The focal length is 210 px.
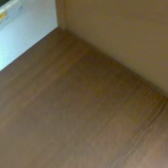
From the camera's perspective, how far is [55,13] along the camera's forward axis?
2.168ft

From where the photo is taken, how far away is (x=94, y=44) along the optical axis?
0.66 metres

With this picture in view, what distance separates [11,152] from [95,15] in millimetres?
414

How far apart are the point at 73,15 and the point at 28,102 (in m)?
0.30

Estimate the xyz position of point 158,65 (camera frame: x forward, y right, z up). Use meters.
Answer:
(0.535, 0.179, 0.045)

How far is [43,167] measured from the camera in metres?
0.47

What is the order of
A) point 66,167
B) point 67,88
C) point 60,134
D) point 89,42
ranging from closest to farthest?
point 66,167, point 60,134, point 67,88, point 89,42

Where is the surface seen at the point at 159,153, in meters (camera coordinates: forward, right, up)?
(0.498, 0.169, -0.158)

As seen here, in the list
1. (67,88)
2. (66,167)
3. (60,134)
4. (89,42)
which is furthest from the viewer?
(89,42)

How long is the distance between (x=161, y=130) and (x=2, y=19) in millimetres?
470

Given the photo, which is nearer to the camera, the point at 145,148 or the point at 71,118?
the point at 145,148

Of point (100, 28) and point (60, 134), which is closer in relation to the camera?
point (60, 134)

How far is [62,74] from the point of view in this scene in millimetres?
610

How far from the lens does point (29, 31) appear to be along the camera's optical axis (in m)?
0.62

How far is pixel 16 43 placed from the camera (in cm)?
60.2

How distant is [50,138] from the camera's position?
50.9 centimetres

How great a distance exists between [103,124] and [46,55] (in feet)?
0.90

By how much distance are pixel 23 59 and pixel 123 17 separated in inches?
12.49

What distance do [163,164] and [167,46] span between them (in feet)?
0.86

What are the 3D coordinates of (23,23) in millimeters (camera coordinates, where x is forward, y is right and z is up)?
(574, -170, 170)

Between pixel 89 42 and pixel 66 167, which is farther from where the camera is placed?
pixel 89 42

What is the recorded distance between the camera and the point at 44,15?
2.055 ft

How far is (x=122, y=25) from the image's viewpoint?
0.53 meters
